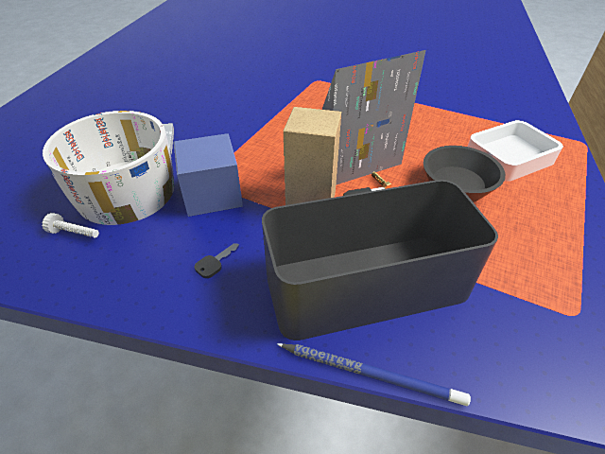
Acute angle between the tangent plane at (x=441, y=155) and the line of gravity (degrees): 28
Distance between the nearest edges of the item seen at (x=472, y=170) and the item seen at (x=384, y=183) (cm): 3.9
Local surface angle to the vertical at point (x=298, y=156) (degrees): 0
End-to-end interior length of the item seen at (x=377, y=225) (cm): 16.7
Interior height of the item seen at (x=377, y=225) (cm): 7.1
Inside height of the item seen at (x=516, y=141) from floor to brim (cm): 1.9
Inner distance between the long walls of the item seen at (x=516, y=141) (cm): 6.1
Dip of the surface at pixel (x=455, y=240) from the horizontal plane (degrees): 90
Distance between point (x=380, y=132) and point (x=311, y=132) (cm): 11.7
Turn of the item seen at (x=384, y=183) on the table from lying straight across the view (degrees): 62
